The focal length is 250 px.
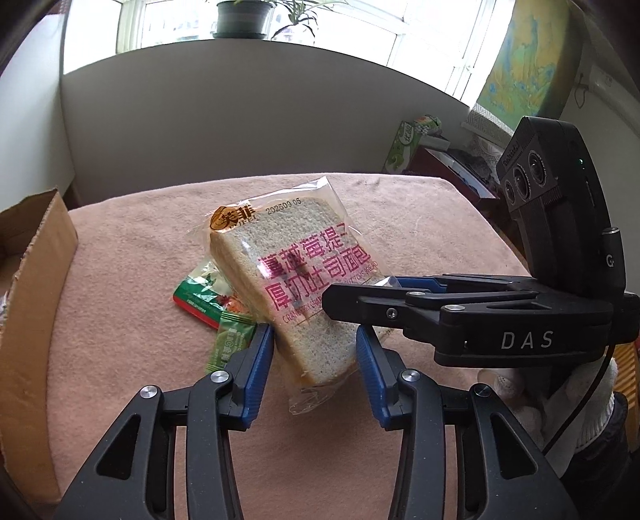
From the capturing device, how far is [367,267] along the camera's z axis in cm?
14.7

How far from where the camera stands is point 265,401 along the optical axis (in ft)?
0.426

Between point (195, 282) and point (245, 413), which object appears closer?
point (245, 413)

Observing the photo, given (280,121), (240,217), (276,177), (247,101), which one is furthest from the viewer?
(280,121)

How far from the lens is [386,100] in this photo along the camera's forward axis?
0.674 meters

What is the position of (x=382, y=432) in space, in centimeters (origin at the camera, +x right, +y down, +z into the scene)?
(4.3, 10.7, 12.8)

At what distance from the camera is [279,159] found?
2.360ft

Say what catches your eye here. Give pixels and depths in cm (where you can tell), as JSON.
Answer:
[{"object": "green carton", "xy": [408, 146], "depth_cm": 77.4}, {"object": "small green sachet", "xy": [230, 340], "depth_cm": 14.5}, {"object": "open cardboard box", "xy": [28, 280]}]

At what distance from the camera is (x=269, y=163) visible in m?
0.716

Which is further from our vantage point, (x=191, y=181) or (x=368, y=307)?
(x=191, y=181)

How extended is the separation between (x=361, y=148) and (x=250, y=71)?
1.575 feet

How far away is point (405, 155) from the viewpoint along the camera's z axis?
803 mm

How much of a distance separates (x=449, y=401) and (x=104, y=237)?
283mm

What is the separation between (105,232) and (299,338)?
8.68 inches

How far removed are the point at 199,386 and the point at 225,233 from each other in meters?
0.075

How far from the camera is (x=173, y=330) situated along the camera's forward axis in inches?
5.73

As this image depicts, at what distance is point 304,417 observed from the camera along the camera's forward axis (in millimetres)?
128

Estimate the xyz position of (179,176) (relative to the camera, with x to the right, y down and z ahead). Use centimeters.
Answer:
(-39.9, -26.2, 60.9)
